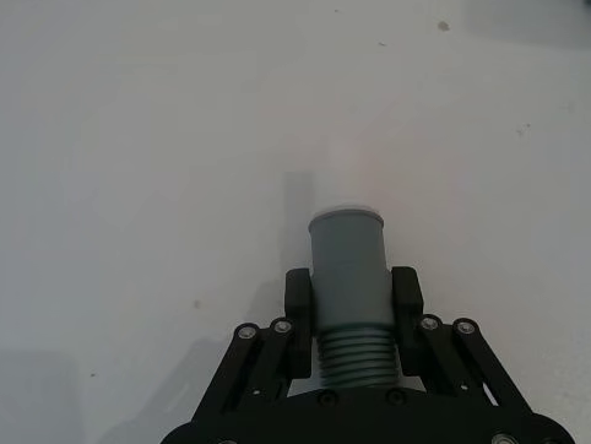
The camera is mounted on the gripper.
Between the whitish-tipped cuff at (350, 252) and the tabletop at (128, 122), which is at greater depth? The tabletop is more distant.
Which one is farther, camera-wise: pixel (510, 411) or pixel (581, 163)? Looks like pixel (581, 163).
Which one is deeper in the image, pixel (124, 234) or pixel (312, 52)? I'd go with pixel (312, 52).
